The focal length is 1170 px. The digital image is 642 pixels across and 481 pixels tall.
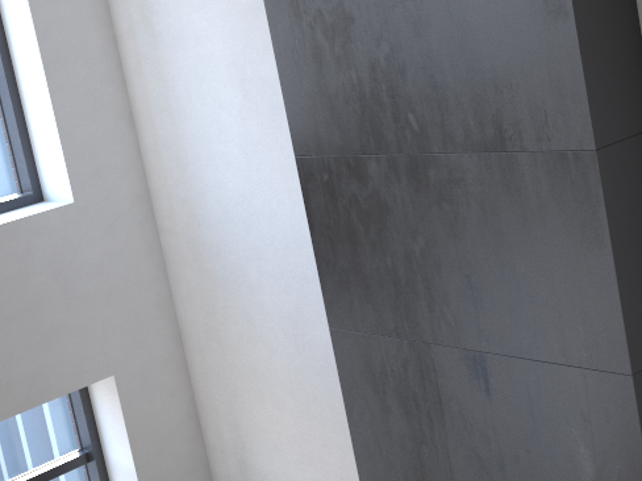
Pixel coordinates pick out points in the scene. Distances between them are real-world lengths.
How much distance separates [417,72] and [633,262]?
38.8 inches

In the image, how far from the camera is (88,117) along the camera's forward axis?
239 inches

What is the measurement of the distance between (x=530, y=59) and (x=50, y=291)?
3204 millimetres

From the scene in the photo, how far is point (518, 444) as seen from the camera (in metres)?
4.21

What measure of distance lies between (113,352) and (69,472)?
2.82ft

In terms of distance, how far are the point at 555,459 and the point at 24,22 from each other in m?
3.50

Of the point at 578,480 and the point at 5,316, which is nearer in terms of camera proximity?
the point at 578,480

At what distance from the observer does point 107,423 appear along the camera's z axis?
6.46 meters

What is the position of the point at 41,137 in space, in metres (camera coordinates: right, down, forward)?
(-1.47, -0.54, 6.12)

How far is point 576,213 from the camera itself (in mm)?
3700

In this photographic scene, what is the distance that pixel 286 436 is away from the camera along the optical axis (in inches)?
235

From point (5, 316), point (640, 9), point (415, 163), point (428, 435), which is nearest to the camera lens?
point (640, 9)

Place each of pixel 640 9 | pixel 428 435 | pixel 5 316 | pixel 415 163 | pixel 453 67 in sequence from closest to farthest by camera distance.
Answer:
pixel 640 9 → pixel 453 67 → pixel 415 163 → pixel 428 435 → pixel 5 316

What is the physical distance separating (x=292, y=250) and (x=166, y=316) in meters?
1.25

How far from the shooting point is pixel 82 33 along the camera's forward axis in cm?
602

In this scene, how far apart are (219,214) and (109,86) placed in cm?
96

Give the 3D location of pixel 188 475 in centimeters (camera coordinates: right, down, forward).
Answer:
(-73, 130, 657)

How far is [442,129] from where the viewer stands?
4.04 meters

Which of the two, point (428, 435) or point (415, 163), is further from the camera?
point (428, 435)

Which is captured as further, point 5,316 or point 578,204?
point 5,316

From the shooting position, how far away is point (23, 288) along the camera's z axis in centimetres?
589

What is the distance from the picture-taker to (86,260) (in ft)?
20.0

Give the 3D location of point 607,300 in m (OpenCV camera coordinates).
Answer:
(0.90, 0.19, 3.71)
